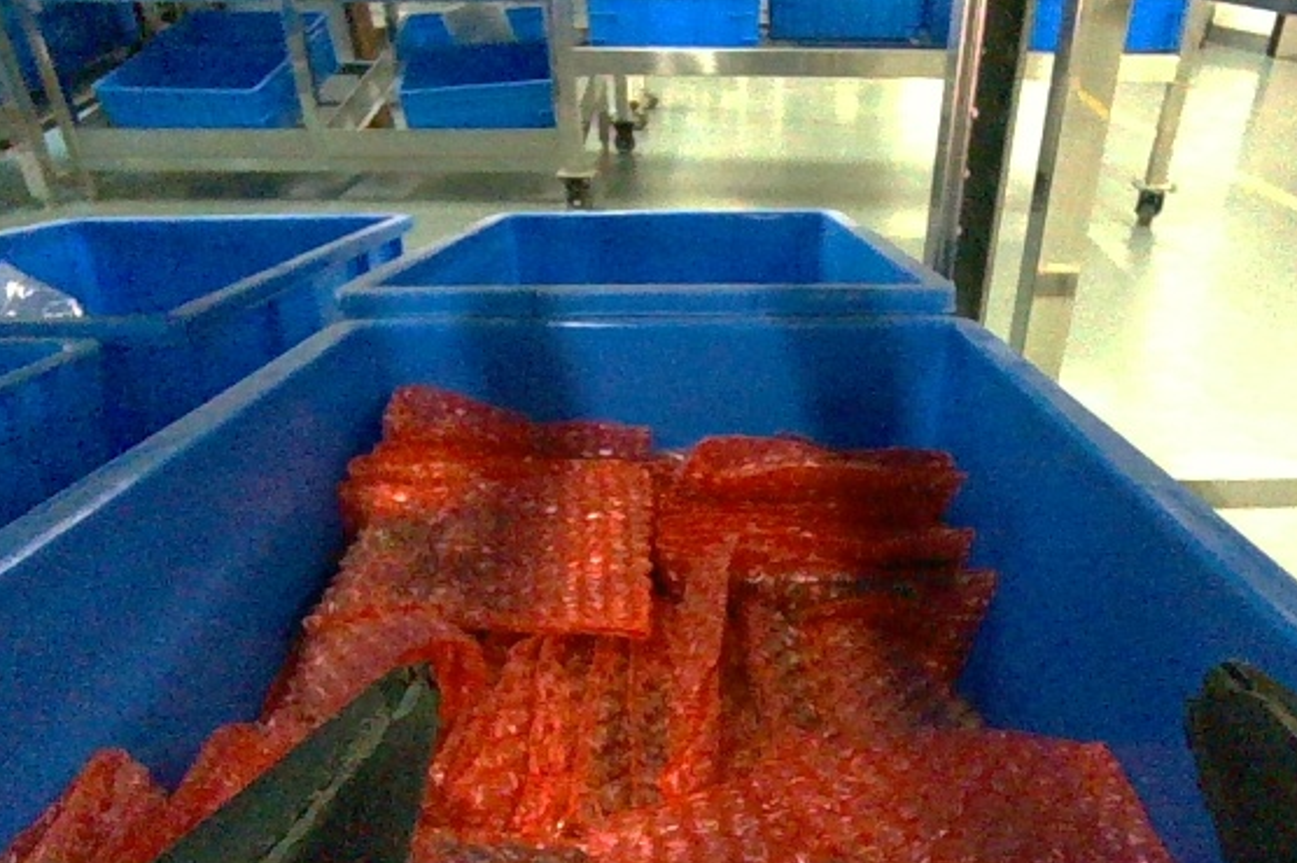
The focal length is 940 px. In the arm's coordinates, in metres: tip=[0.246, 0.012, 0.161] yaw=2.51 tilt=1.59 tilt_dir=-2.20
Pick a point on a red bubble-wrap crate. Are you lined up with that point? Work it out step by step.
Red bubble-wrap crate: at (894, 511)
Where the gripper would land, going straight down: below the image
Error right in the image ~ 0.069 m
Error up in the image ~ 0.307 m
Image right, in the arm's axes = (cos(yaw), sin(yaw)) = (cos(2.51), sin(2.51)) = (-0.807, 0.590)
Image up, in the arm's axes = (-sin(yaw), cos(yaw)) = (-0.590, -0.807)
Move = error right * image right + error up * image up = 0.069 * (-0.807, 0.590) + 0.307 * (-0.590, -0.807) = (-0.237, -0.207) m
Target = tip + move = (0.246, 0.012) + (-0.237, -0.207) = (0.009, -0.195) m
Length of the move = sqrt((-0.237)**2 + (-0.207)**2) = 0.315 m
Lined up (within 0.02 m)? 0.315 >= 0.02, so no
